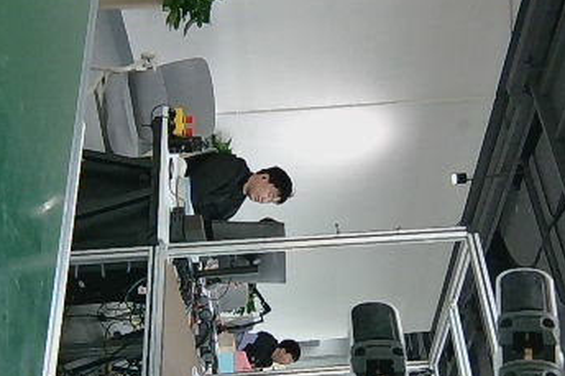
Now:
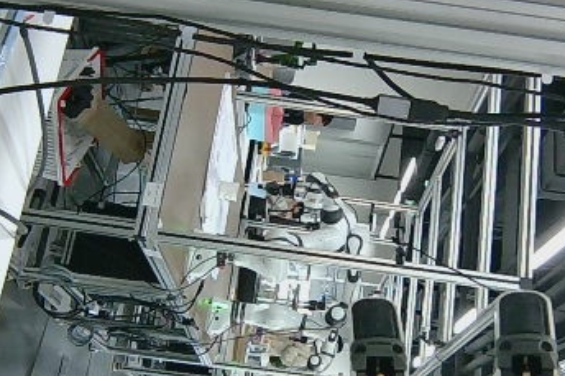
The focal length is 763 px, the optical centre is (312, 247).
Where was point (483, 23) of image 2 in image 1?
out of view
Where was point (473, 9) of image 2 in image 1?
out of view
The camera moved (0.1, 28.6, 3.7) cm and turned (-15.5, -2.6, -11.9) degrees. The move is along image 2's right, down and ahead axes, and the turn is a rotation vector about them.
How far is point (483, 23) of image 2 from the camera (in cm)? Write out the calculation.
In image 1: out of view, so can't triangulate
Depth by eye ~ 56.6 cm
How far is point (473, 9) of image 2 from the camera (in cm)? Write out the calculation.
In image 1: out of view, so can't triangulate
Depth by eye ~ 56.6 cm
